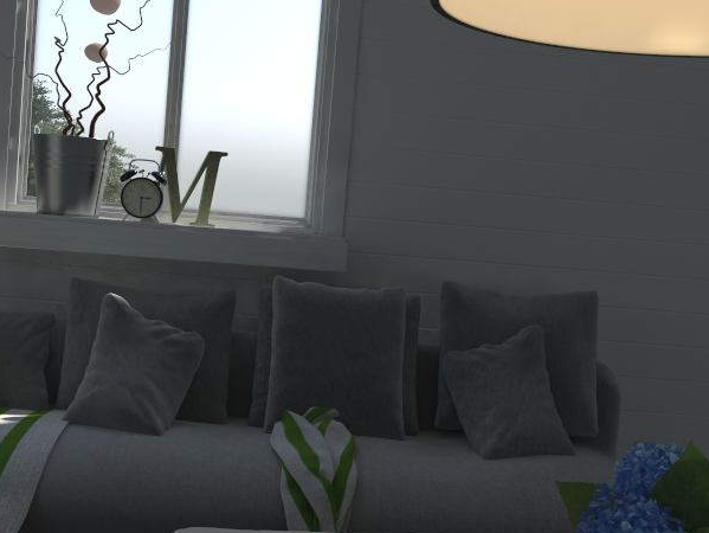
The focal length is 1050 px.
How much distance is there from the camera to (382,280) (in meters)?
4.43

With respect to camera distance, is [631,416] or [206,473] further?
[631,416]

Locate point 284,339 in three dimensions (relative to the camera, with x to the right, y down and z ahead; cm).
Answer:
(-25, 26, 377)

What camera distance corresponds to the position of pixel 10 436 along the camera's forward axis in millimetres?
3303

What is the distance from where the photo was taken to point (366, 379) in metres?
3.75

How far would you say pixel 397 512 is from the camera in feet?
10.3

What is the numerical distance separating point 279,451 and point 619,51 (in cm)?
208

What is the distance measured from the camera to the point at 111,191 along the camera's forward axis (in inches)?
172

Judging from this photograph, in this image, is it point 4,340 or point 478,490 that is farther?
point 4,340

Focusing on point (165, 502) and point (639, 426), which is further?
point (639, 426)

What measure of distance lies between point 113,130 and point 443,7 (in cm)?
299

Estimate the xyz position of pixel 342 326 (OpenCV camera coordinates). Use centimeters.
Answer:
(-4, 22, 381)

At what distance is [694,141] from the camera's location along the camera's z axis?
452cm

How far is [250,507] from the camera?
10.1 feet

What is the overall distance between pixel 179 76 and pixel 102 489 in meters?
1.93

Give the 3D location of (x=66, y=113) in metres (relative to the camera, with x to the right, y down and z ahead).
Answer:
(-1.10, -0.59, 4.01)

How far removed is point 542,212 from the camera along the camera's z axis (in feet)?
14.7

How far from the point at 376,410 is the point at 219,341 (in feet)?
2.14

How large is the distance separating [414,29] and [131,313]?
1683 mm

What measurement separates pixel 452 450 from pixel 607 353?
45.9 inches

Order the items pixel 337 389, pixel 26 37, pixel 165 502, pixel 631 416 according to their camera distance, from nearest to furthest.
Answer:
pixel 165 502 → pixel 337 389 → pixel 26 37 → pixel 631 416

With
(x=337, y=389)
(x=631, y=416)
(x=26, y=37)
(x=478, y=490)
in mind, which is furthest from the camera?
(x=631, y=416)

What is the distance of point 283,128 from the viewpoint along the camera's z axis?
442 centimetres
